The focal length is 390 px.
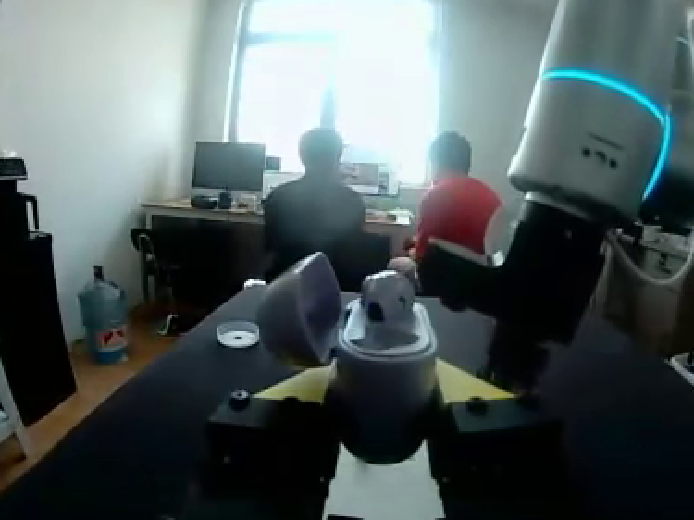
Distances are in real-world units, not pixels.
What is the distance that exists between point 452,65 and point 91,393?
3086mm

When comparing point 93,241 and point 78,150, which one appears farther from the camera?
point 93,241

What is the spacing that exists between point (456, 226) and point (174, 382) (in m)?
1.391

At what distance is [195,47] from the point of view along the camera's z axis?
263.1 cm

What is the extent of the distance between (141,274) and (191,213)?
680 millimetres

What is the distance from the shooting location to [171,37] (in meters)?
2.295

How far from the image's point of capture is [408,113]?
2.742 m

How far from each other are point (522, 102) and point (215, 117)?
2.450m

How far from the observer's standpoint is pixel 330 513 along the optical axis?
0.745ft

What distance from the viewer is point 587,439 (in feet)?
0.952

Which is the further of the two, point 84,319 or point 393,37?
point 393,37

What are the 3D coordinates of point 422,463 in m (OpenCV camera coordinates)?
(0.057, 0.167, 0.281)

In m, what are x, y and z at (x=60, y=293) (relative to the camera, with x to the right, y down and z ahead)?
(-1.570, 0.230, 1.704)

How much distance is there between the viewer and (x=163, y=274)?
214.5 cm

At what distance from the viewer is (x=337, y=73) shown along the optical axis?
2744mm

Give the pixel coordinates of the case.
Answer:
(384, 363)

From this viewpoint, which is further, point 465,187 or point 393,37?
point 393,37

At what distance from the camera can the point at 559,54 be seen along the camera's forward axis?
0.647 ft
